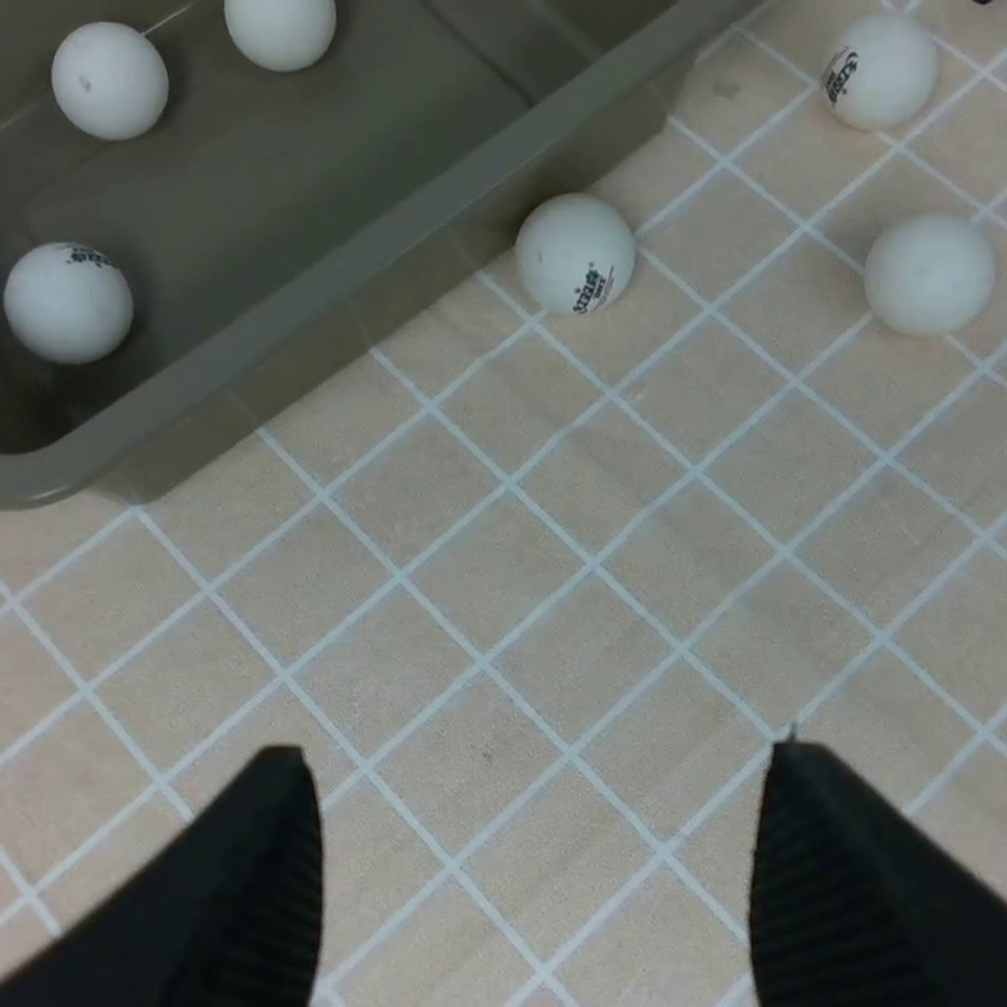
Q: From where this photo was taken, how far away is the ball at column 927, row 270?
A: about 40.0 centimetres
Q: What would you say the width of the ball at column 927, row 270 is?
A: about 4.0 centimetres
